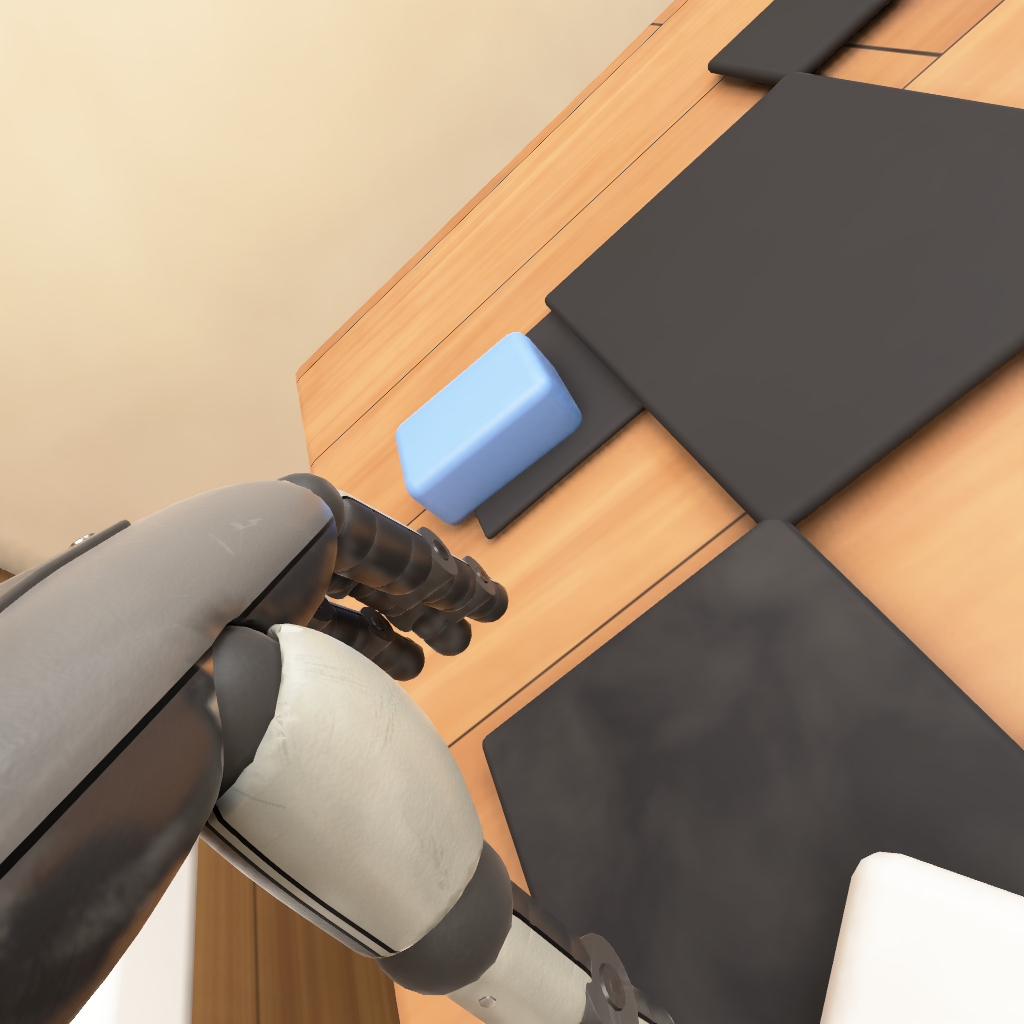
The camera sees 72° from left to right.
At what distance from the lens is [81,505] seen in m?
0.790

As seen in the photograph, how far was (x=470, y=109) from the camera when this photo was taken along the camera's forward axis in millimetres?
678

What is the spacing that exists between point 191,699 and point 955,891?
14.0 centimetres

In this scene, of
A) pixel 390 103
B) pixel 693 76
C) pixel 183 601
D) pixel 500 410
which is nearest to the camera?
pixel 183 601

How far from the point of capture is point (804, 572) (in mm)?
219

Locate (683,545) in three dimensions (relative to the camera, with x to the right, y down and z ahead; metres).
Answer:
(0.066, 0.013, 0.270)

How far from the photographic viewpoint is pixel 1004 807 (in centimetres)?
16.0

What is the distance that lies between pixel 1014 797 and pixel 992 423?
0.389 ft

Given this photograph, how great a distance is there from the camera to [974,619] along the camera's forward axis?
0.196m

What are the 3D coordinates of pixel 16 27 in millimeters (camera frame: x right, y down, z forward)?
(-387, -379, 547)

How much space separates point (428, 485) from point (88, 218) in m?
0.520

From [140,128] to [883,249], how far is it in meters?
0.621

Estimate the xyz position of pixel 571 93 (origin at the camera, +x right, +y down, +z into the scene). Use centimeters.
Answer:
(5.9, -41.7, 69.7)

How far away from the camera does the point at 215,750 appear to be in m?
0.066

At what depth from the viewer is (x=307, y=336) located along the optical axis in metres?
0.758

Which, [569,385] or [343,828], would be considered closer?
[343,828]

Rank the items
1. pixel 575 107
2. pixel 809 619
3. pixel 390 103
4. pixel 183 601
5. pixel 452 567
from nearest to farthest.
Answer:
pixel 183 601 < pixel 452 567 < pixel 809 619 < pixel 575 107 < pixel 390 103

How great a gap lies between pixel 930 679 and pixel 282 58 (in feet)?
2.250

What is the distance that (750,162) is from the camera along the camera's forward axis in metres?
0.351

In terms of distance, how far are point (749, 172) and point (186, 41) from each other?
0.507 metres

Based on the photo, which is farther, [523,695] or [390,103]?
[390,103]

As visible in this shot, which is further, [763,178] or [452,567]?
[763,178]

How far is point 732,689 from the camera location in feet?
0.701
